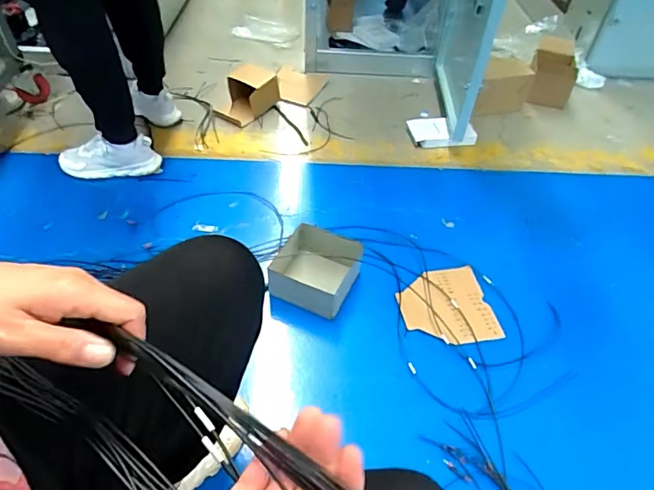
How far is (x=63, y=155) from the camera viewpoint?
3.955 ft

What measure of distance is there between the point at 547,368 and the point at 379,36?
4.135 feet

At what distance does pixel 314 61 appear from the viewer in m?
1.562

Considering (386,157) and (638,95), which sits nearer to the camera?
(386,157)

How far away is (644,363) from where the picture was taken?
3.246ft

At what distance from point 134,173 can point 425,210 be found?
756 millimetres

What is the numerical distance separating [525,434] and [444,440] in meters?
0.150

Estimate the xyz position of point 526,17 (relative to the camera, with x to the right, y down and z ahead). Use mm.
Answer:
(900, -1027, 2089)

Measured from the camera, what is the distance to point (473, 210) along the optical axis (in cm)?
121.8

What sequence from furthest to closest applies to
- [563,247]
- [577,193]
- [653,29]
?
[653,29], [577,193], [563,247]

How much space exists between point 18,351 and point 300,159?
1.067 metres

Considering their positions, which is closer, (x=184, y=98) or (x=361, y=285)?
(x=361, y=285)

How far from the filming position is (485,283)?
1.029 meters

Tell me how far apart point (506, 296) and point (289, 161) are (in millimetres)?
666

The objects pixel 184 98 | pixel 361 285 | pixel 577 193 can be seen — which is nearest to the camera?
pixel 361 285

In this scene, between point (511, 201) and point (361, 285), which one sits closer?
point (361, 285)

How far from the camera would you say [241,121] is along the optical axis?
4.526 ft

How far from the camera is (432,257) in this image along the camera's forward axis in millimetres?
1104

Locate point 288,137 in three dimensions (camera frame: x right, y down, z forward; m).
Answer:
(-0.113, -0.314, 1.372)

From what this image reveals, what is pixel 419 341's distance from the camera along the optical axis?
0.939m

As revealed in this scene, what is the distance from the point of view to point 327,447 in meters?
0.279

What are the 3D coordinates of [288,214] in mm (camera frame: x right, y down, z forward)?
(-97, -77, 1176)

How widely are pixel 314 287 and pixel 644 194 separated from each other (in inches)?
39.17
